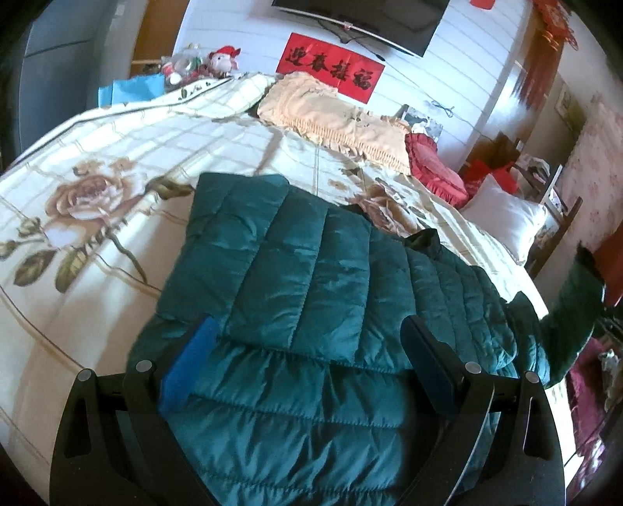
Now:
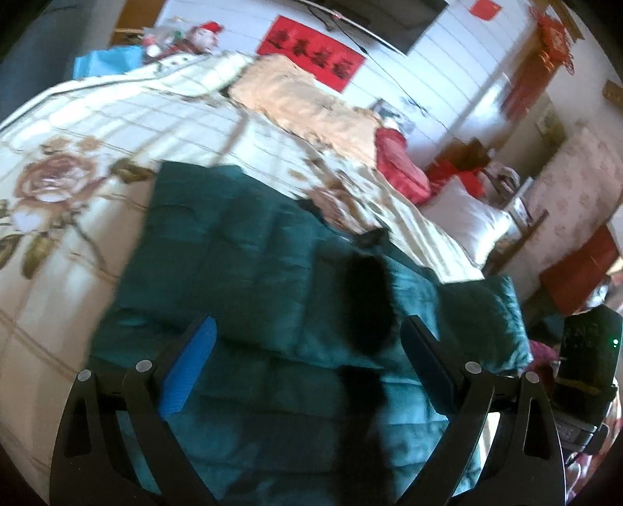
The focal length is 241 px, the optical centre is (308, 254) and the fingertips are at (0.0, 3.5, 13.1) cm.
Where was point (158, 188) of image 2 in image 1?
[199, 199]
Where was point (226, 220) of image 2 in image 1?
[275, 226]
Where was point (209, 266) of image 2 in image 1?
[260, 273]
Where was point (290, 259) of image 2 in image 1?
[347, 262]
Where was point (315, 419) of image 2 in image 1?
[380, 429]
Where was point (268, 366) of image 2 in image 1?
[329, 376]
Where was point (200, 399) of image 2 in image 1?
[256, 415]
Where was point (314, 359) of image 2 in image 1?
[378, 366]
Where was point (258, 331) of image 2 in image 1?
[318, 338]
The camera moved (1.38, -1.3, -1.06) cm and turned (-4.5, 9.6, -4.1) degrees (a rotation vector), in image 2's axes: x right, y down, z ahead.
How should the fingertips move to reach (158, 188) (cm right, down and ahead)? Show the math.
Same point in image 1: (199, 199)
Lens distortion: too large to triangulate
Estimated depth ~ 19.2 cm
Right of the camera ~ -14.4 cm
Down from the camera ~ -6.3 cm
From the fingertips = (right, down, depth) - fingertips = (-14.4, -6.3, 19.2) - (0.0, 3.5, 13.1) = (-14.4, -9.8, 6.1) cm
Between the fingers? no
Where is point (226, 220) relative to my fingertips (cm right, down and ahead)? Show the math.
Same point in image 1: (275, 226)
Lens distortion: small
Corrected for the turn = (275, 226) rotated by (4.5, -9.6, 4.1) degrees = (235, 201)
Parallax in y = 201 - 220 = -19 px
Pixels from centre = 201 - 254 = -53 px
Depth = (focal length * move down - pixels from centre * move ahead) / parallax = (241 * (-1.3) - (-53) * (-1.06)) / (-19) = (-313.3 - 56.18) / (-19) = -369.48 / (-19) = 19.4 cm
Right of the camera ~ -7.0 cm
Down from the camera ~ -2.9 cm
From the fingertips = (right, down, depth) - fingertips = (-7.0, -2.9, 19.4) - (0.0, 3.5, 13.1) = (-7.0, -6.4, 6.3) cm
Between the fingers? no
